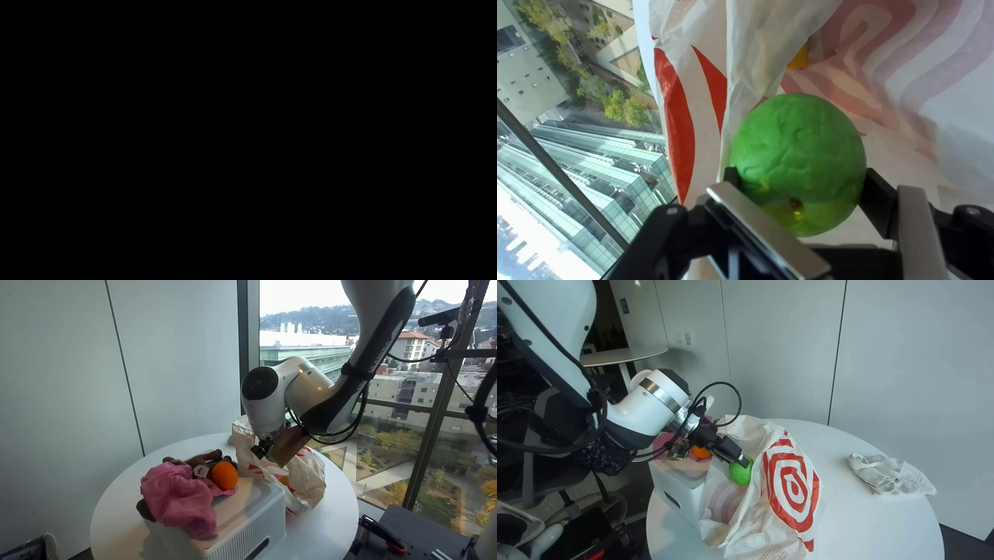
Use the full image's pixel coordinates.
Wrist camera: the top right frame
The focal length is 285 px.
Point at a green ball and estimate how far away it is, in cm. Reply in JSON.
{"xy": [797, 156], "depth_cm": 12.8}
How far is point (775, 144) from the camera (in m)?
0.132
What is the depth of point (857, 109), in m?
0.318
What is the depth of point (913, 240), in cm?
9.0
